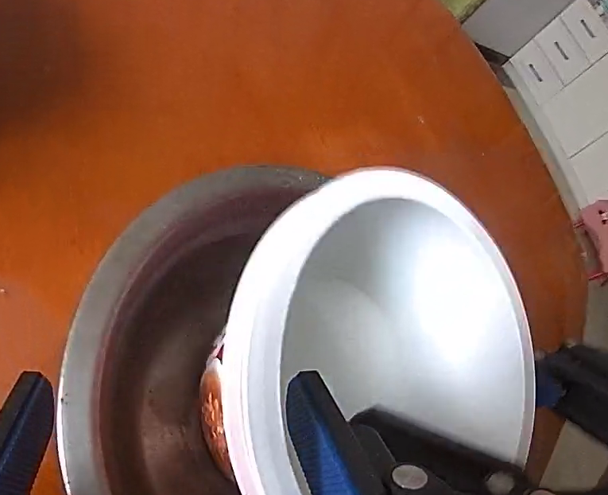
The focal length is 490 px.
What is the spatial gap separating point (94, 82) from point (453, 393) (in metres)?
0.17

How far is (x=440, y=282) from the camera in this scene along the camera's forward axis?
0.15 metres

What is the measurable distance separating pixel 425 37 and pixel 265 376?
38.1 cm

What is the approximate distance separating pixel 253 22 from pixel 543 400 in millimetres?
234

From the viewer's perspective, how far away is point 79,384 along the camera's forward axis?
0.318ft

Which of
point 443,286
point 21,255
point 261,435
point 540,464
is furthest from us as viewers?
point 540,464

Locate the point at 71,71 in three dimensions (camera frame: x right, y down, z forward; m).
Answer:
(-0.090, -0.073, 0.172)

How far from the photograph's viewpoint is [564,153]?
2.75 m

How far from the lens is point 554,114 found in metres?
2.74

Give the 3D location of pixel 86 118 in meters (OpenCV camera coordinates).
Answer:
(-0.080, -0.050, 0.167)

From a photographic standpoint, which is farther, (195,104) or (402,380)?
(195,104)

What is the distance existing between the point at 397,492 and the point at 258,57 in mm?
218

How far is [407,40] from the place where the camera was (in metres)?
0.36

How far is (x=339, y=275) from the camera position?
15.6 centimetres

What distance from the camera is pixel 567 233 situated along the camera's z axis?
1.279ft

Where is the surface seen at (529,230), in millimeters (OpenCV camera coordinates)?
(173, -13, 341)

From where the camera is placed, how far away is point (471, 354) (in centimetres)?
14.7

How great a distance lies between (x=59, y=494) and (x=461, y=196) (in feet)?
0.88

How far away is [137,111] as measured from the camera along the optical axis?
181 millimetres

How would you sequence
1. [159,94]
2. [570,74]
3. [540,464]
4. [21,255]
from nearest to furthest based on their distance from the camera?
1. [21,255]
2. [159,94]
3. [540,464]
4. [570,74]

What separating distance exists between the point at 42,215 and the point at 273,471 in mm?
111

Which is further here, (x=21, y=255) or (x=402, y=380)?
(x=402, y=380)

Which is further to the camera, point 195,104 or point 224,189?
point 195,104
